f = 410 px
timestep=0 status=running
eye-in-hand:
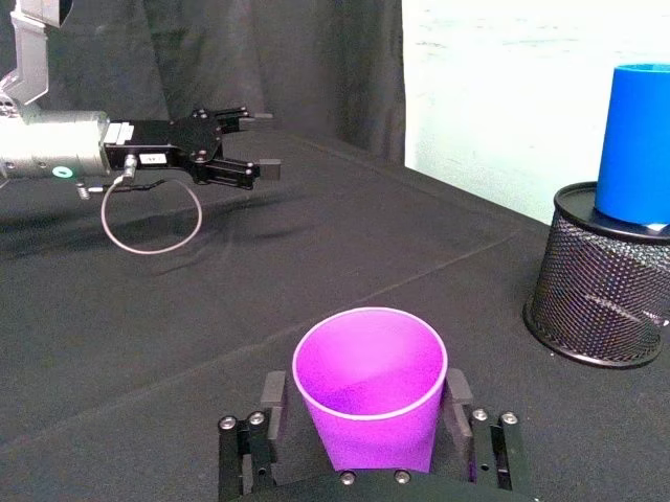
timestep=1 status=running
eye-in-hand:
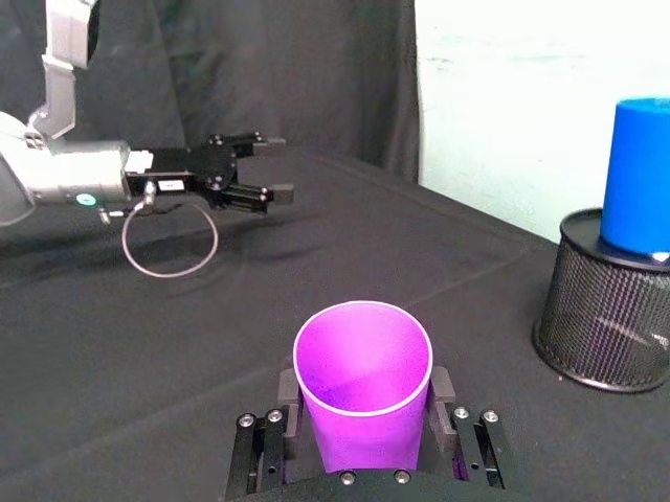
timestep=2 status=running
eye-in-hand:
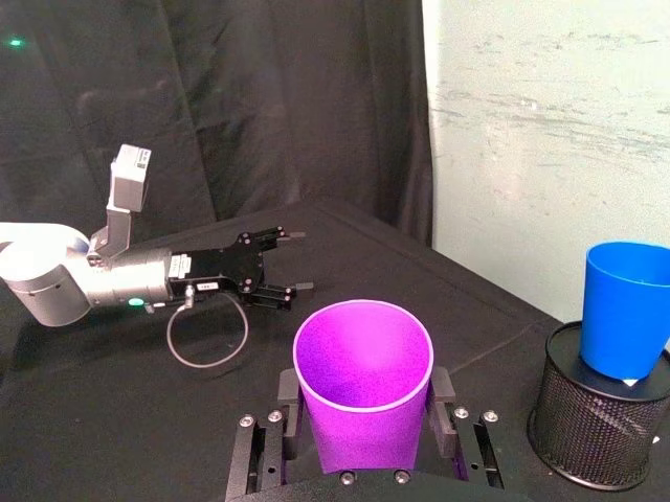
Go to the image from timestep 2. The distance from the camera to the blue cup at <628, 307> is 25 cm.
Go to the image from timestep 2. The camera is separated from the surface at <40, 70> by 64 cm.
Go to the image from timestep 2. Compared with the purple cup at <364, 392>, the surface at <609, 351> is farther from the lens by 9 cm.
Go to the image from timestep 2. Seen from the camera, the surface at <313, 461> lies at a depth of 35 cm.
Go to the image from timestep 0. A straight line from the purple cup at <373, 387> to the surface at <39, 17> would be 31 cm long.
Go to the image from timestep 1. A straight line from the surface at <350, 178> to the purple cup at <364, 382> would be 53 cm long.
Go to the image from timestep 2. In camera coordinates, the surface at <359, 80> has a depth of 88 cm.
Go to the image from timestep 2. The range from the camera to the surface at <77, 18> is 64 cm.
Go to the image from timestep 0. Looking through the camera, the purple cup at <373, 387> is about 18 cm away.
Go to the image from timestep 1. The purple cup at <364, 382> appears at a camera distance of 18 cm.
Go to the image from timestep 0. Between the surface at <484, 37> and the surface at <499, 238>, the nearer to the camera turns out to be the surface at <499, 238>.
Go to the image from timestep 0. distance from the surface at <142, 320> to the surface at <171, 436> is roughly 12 cm
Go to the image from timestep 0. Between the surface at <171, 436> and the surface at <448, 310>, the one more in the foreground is the surface at <171, 436>.
